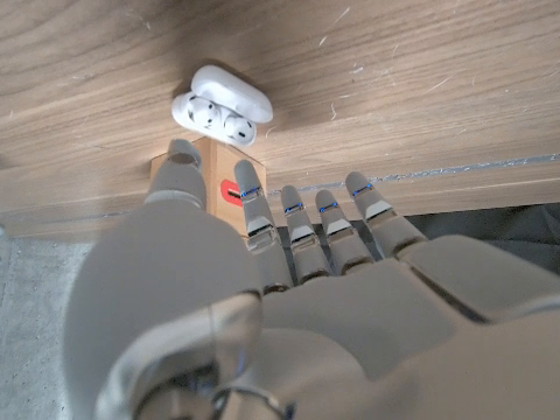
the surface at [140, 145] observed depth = 23.9 centimetres
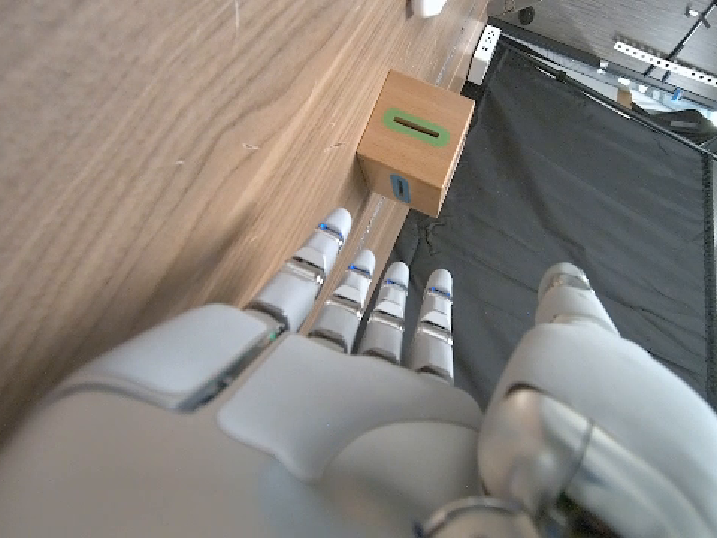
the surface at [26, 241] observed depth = 10.9 centimetres
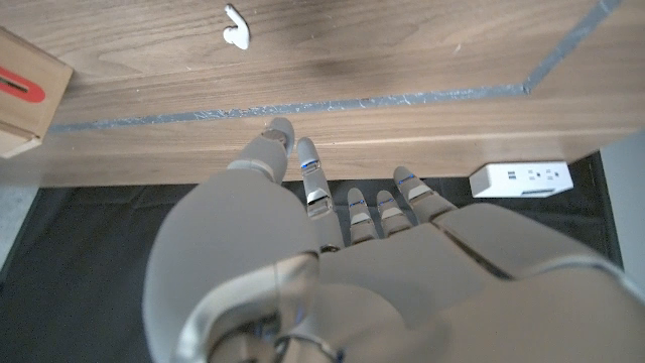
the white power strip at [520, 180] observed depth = 41.0 centimetres
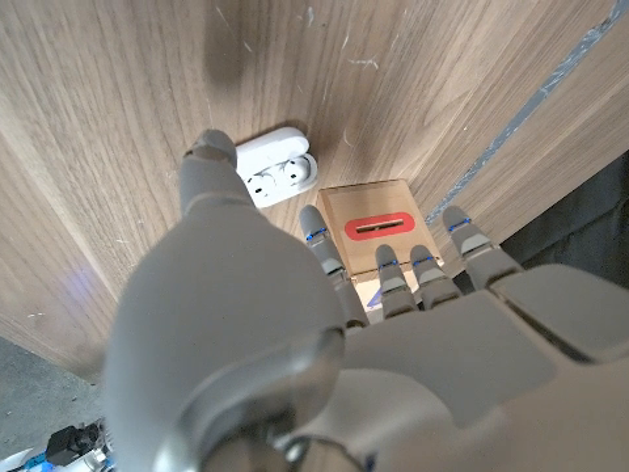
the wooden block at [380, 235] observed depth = 23.2 centimetres
